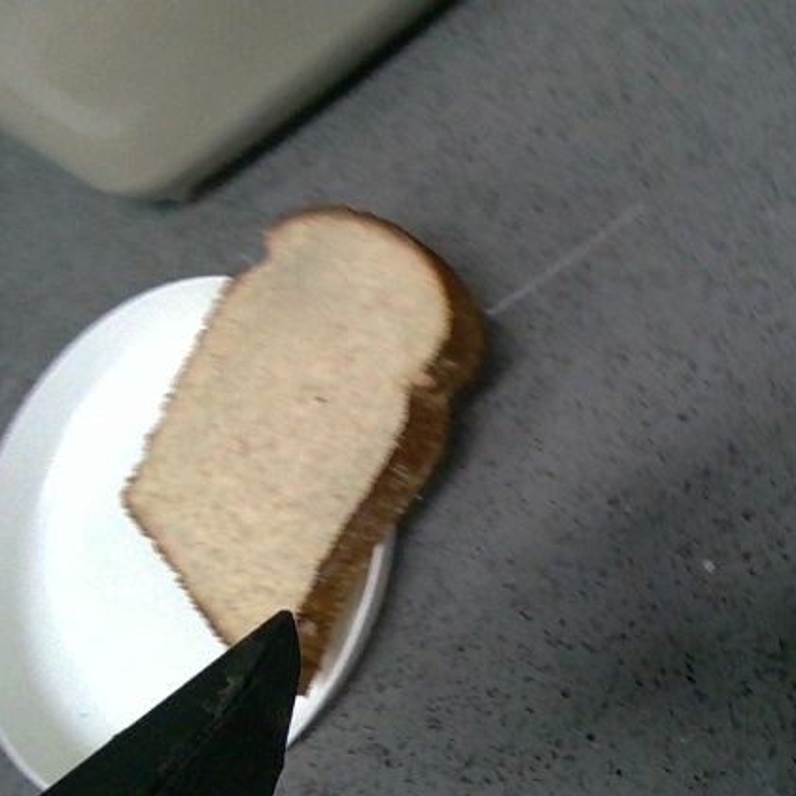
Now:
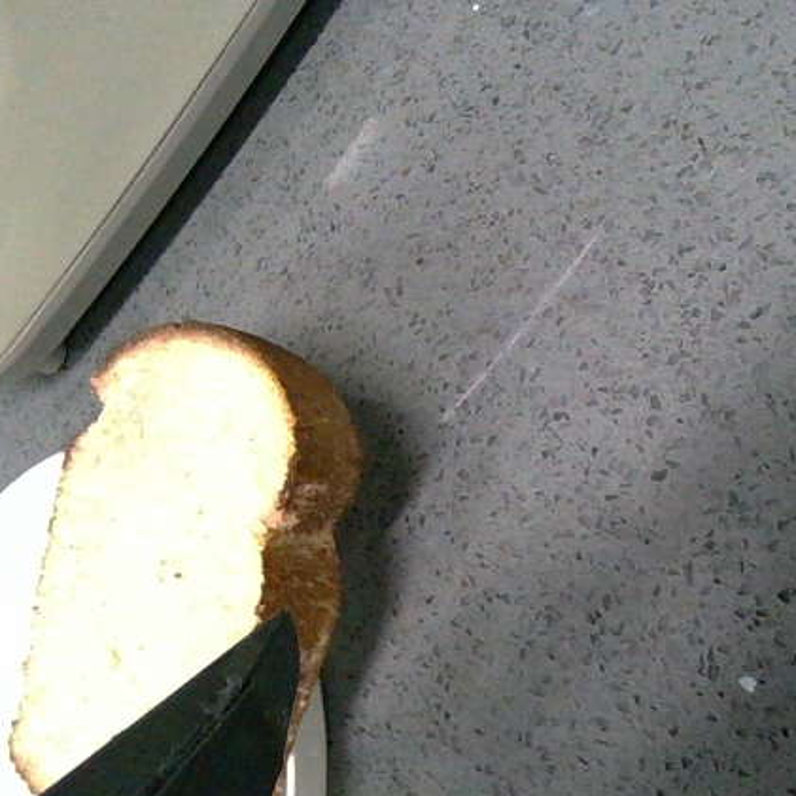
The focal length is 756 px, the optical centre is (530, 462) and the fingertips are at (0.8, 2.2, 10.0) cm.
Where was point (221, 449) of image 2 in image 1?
[376, 316]
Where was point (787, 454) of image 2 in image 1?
[773, 424]
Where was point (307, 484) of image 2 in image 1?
[446, 360]
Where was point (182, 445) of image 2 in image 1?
[339, 303]
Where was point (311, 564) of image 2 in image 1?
[432, 415]
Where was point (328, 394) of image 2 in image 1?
[467, 298]
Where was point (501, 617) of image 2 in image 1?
[546, 487]
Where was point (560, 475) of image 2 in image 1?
[612, 399]
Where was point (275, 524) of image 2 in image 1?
[417, 381]
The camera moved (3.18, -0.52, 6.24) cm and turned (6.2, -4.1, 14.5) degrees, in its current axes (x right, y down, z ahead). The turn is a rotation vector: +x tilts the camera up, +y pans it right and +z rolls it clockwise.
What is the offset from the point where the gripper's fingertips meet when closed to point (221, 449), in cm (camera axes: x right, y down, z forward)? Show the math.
In image 1: (376, 316)
Lens distortion: small
With the camera's turn undone = (376, 316) rotated by (-6.2, 4.1, -14.5) degrees = (412, 435)
Parallax in x = 412 - 221 = 191 px
Pixels from centre = 412 - 530 = -118 px
Depth = (focal length * move right - pixels from centre * move ahead) / parallax = (756 * 3.18 - (-118) * 6.24) / 191 = (2404.08 - (-736.32)) / 191 = 3140.4 / 191 = 16.4 cm
Right of the camera = (x - centre x) * depth / focal length = (221 - 530) * 16.4 / 756 = -6.7 cm
Down from the camera = (y - centre y) * depth / focal length = (449 - 462) * 16.4 / 756 = -0.3 cm
Offset = (right, down, depth) - fingertips = (-6.7, -0.3, 16.4) - (0.8, 2.2, 10.0) = (-7.5, -2.5, 6.4) cm
Between the fingers? no
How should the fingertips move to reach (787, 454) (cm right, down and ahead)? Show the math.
In image 1: (773, 424)
Lens distortion: small
With the camera's turn undone = (773, 424) rotated by (-6.2, 4.1, -14.5) degrees = (825, 437)
Parallax in x = 825 - 787 = 38 px
Pixels from centre = 825 - 530 = 295 px
Depth = (focal length * move right - pixels from centre * move ahead) / parallax = (756 * 3.18 - 295 * 6.24) / 38 = (2404.08 - 1840.8) / 38 = 563.28 / 38 = 14.8 cm
Right of the camera = (x - centre x) * depth / focal length = (787 - 530) * 14.8 / 756 = 5.0 cm
Down from the camera = (y - centre y) * depth / focal length = (454 - 462) * 14.8 / 756 = -0.2 cm
Offset = (right, down, depth) - fingertips = (5.0, -0.2, 14.8) - (0.8, 2.2, 10.0) = (4.2, -2.4, 4.8) cm
Between the fingers? no
